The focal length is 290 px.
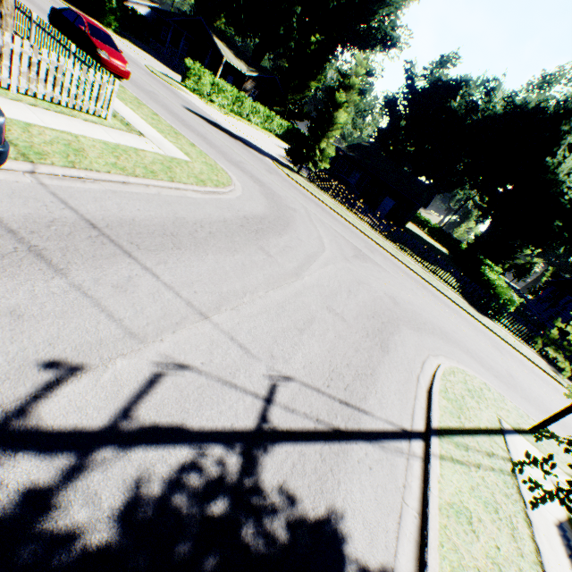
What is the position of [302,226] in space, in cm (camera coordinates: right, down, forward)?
(72, -259, 1245)

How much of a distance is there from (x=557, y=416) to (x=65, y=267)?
11936mm

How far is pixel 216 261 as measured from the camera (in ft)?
21.3

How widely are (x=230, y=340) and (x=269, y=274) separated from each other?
2893mm

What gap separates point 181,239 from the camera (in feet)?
21.0

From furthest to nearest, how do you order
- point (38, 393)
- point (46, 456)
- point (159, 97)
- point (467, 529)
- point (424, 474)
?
point (159, 97) → point (424, 474) → point (467, 529) → point (38, 393) → point (46, 456)

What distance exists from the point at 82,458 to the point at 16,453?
486 millimetres

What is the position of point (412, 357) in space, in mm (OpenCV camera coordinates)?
(3582, 2038, 8102)

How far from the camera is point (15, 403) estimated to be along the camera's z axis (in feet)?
8.71

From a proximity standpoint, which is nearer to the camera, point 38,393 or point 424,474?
point 38,393

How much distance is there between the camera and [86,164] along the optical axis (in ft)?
21.3

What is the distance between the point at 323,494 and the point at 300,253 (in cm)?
722

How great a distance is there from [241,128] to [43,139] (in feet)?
81.8

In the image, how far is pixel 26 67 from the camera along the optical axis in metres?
7.37

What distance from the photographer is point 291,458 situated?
3736 millimetres

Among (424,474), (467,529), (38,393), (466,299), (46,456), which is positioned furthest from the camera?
(466,299)

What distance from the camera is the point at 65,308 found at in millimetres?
3643

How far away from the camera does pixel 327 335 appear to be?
6.58m

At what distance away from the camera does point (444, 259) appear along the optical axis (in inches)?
1389

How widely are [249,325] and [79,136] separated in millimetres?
6885

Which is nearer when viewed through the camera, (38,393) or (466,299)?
(38,393)

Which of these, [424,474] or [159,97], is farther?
[159,97]

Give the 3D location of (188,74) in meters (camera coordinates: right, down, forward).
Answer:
(-9.18, -19.83, 26.83)
